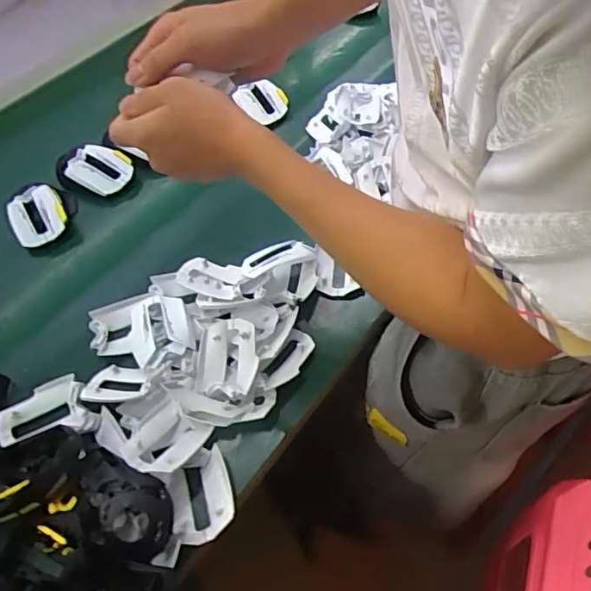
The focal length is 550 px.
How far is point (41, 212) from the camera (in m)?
0.664
